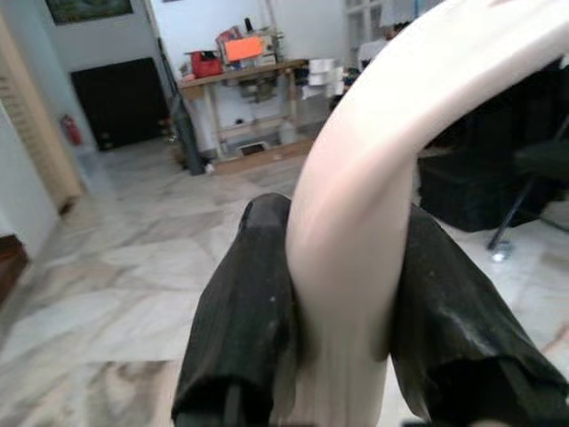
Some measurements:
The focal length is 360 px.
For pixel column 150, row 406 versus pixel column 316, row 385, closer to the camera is pixel column 316, row 385.
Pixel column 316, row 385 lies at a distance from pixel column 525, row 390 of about 3.9 cm.
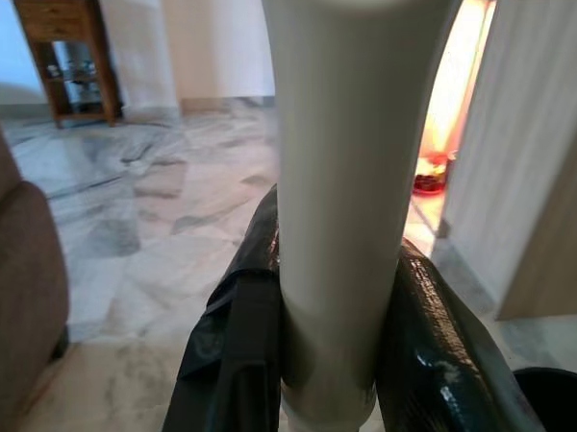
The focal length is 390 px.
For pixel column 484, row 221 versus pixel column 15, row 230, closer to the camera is pixel column 15, row 230.
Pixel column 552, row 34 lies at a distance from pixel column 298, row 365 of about 103.6 cm.
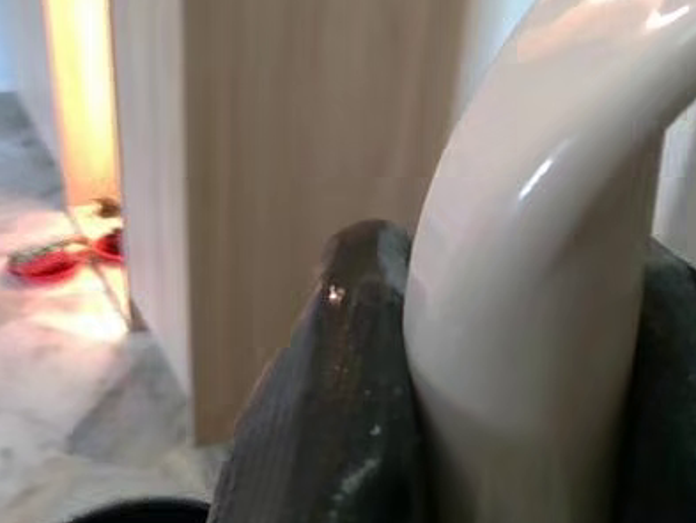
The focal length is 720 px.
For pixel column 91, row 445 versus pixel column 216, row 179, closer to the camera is pixel column 216, row 179.
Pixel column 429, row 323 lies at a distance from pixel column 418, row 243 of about 0.7 cm.
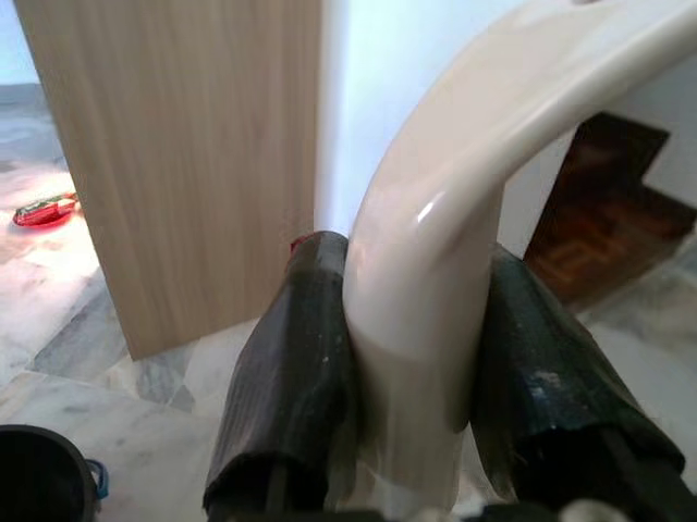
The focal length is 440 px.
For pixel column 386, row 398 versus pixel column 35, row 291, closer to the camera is pixel column 386, row 398.
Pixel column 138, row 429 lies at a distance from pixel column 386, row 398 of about 93.8 cm.
